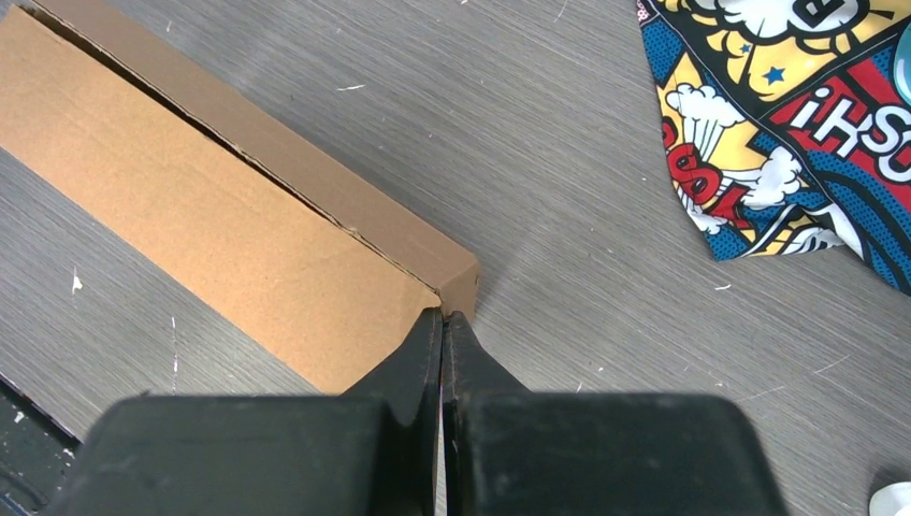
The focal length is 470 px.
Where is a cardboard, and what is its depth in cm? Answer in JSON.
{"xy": [314, 262], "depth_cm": 18.9}
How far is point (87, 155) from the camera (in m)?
0.207
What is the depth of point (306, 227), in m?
0.191
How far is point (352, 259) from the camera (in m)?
0.187
